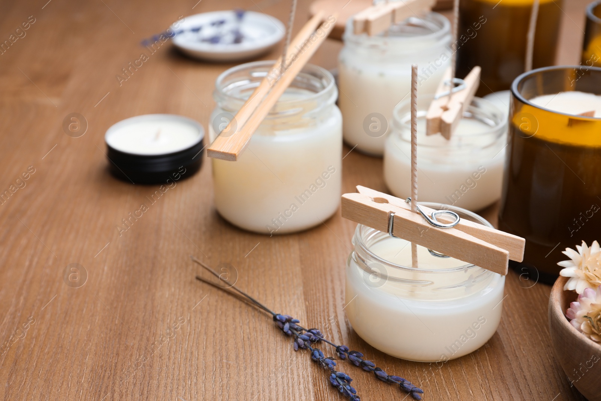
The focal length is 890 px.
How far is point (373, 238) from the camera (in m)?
0.37
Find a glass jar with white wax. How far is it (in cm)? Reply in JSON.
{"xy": [280, 153], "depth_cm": 41.7}
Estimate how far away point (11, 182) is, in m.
0.48
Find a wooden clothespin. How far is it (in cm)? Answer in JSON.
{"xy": [432, 236], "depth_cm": 33.5}
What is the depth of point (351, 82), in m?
0.49
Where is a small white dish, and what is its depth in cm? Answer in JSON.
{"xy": [228, 35], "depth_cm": 63.4}
